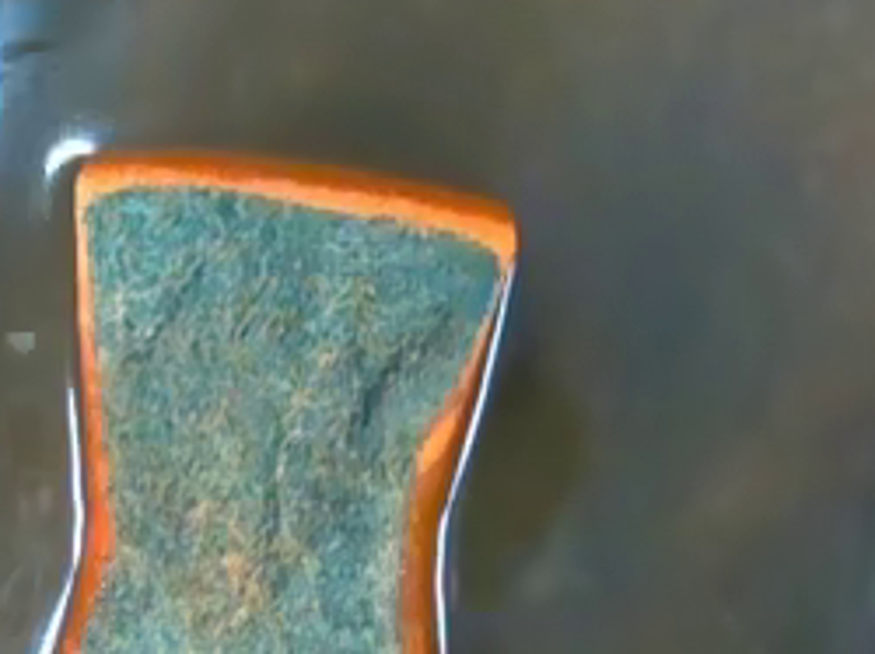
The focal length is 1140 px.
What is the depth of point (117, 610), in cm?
13.3
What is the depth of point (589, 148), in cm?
15.7
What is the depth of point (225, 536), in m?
0.132
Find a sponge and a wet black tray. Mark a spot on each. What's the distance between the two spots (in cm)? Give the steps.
Sponge: pixel (264, 540), depth ≈ 13.2 cm
Wet black tray: pixel (799, 243), depth ≈ 16.0 cm
Offset in the image plane ≈ 8.2 cm
Depth offset = 16.0 - 13.2 = 2.8 cm
Straight-line distance = sqrt(offset in the image plane^2 + depth offset^2) = sqrt(8.2^2 + 2.8^2) = 8.7 cm
